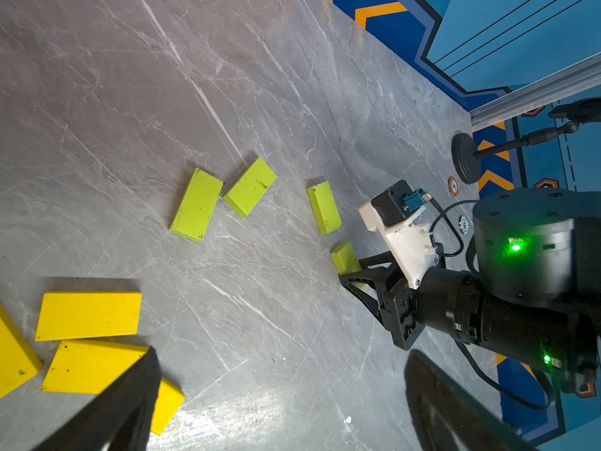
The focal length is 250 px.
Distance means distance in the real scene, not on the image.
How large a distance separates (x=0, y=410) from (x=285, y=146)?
12.54 inches

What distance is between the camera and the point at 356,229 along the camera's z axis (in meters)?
0.376

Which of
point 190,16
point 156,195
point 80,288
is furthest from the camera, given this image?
point 190,16

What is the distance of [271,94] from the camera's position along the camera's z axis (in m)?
0.315

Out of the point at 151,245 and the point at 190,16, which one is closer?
the point at 151,245

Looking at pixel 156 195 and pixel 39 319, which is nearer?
pixel 39 319

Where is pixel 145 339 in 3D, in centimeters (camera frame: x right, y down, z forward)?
(-13.1, 9.0, 20.6)

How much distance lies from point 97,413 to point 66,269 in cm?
17.4

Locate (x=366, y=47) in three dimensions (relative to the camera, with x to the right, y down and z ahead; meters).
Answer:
(0.116, -0.296, 0.453)

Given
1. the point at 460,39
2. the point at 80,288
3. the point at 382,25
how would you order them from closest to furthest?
1. the point at 80,288
2. the point at 382,25
3. the point at 460,39

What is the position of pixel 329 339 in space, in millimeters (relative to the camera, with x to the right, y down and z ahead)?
(35, 134, 322)

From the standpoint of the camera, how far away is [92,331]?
0.574 feet

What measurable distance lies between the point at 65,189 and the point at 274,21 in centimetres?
31.1

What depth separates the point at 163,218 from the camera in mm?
225

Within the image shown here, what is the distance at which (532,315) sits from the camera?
0.203 meters

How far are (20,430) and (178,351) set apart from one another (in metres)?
0.103

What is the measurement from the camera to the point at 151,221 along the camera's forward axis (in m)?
0.219

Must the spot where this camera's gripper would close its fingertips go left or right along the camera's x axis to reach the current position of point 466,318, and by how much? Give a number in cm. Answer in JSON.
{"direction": "right", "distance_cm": 15.1}

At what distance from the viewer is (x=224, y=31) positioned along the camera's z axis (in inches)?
11.26

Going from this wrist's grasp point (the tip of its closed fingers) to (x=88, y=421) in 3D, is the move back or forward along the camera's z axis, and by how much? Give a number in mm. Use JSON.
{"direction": "back", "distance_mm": 37}

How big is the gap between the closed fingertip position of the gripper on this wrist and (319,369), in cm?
24.1

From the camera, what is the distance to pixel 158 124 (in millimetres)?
232

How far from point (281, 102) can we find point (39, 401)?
1.129ft

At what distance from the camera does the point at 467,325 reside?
233 mm

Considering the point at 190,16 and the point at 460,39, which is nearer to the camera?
the point at 190,16

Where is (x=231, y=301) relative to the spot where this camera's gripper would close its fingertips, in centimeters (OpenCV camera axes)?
(-6.5, 2.3, 15.8)

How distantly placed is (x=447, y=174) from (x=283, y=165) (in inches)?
16.77
